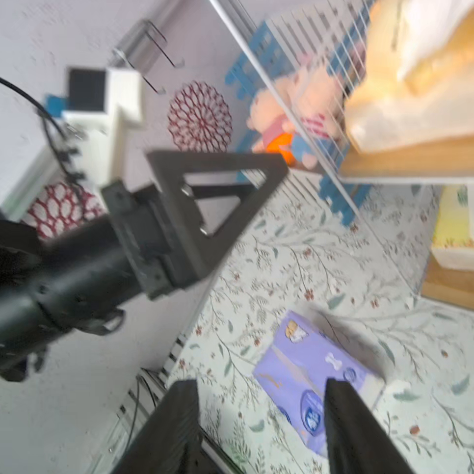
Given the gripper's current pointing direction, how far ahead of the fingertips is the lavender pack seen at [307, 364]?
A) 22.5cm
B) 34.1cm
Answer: A) 22.5cm
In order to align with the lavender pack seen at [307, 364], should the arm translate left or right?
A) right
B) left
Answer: A) right
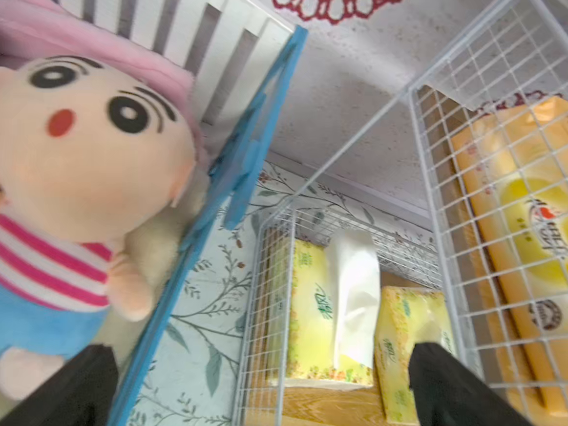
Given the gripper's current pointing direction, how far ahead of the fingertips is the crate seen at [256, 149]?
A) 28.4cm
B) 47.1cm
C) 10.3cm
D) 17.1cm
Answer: C) 10.3cm
